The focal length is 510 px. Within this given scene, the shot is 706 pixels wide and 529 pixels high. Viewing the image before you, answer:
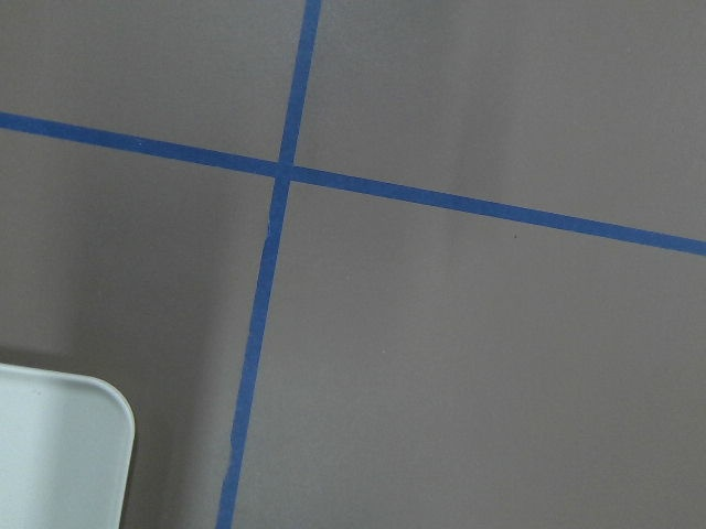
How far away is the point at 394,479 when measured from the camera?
0.349m

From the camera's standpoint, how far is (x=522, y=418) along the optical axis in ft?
1.172

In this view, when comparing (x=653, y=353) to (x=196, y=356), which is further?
(x=653, y=353)

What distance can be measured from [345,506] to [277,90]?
28.3 cm

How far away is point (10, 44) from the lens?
0.318 m

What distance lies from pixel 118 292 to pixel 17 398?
0.090 metres

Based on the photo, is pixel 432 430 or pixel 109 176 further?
pixel 432 430

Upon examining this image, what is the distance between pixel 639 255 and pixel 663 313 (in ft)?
0.152

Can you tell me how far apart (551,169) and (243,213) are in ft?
0.702

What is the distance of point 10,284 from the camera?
32.1 centimetres

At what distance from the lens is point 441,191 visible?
0.348 meters

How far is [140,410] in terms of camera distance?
0.330 metres

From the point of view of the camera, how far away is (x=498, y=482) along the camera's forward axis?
35.6 centimetres

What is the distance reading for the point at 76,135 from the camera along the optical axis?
0.323 m

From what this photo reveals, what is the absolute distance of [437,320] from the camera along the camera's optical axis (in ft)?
1.147

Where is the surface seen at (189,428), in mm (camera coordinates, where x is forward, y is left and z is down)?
(334, 108, 109)

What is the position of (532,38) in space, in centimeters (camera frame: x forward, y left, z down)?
(35.2, -12.4, -15.6)

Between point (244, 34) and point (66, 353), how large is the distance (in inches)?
9.29

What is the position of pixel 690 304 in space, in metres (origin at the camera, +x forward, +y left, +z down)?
(0.368, -0.244, 0.031)

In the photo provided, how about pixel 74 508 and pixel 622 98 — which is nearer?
pixel 74 508

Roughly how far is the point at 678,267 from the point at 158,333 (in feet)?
1.202
